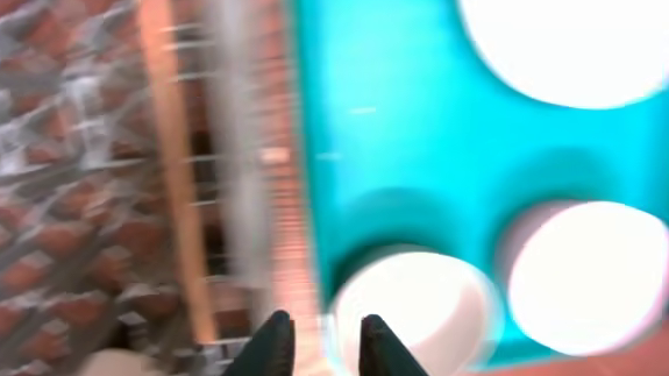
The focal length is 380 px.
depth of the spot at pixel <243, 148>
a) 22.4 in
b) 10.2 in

b

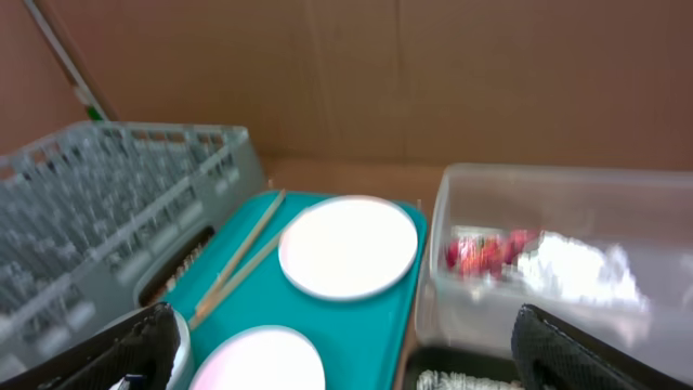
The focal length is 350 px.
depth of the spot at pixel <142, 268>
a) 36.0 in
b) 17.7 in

b

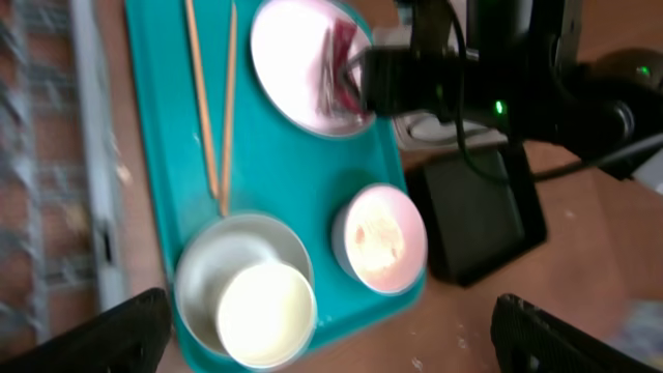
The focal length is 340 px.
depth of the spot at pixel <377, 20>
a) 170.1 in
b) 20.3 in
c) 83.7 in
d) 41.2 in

b

